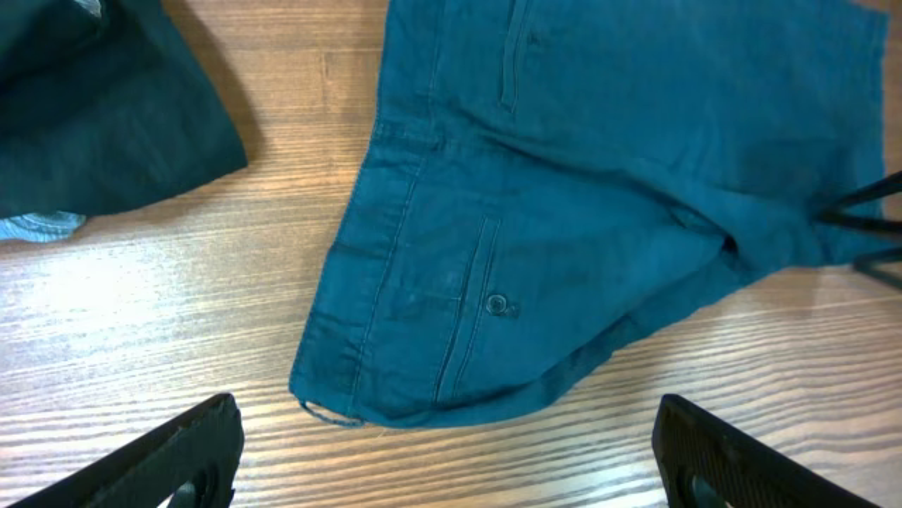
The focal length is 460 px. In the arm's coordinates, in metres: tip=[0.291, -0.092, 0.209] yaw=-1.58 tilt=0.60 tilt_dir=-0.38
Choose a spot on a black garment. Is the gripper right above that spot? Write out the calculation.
Black garment: at (120, 136)
Where the gripper would land: (369, 336)
Gap right in the picture ~ -0.136 m
Gap up in the picture ~ 0.108 m
Picture right, in the arm's axes = (cos(yaw), sin(yaw)) = (cos(-1.58), sin(-1.58)) = (-0.009, -1.000)
Picture up, in the arm's axes = (-sin(yaw), cos(yaw)) = (1.000, -0.009)
Move = gap right * picture right + gap up * picture up = -0.136 * (-0.009, -1.000) + 0.108 * (1.000, -0.009) = (0.109, 0.135) m
Goal = tip + move = (0.291, -0.092) + (0.109, 0.135) = (0.400, 0.043) m
Length of the move = sqrt(0.109**2 + 0.135**2) = 0.174 m
Lined up (within 0.02 m)? 0.174 >= 0.02, so no
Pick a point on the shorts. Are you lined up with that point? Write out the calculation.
Shorts: at (622, 140)
Where the gripper would land: (369, 336)
Gap right in the picture ~ 0.193 m
Gap up in the picture ~ 0.153 m
Picture right, in the arm's axes = (cos(yaw), sin(yaw)) = (cos(-1.58), sin(-1.58)) = (-0.009, -1.000)
Picture up, in the arm's axes = (-sin(yaw), cos(yaw)) = (1.000, -0.009)
Move = gap right * picture right + gap up * picture up = 0.193 * (-0.009, -1.000) + 0.153 * (1.000, -0.009) = (0.151, -0.194) m
Goal = tip + move = (0.291, -0.092) + (0.151, -0.194) = (0.442, -0.286) m
Length of the move = sqrt(0.151**2 + (-0.194)**2) = 0.246 m
Lined up (within 0.02 m)? 0.246 >= 0.02, so no
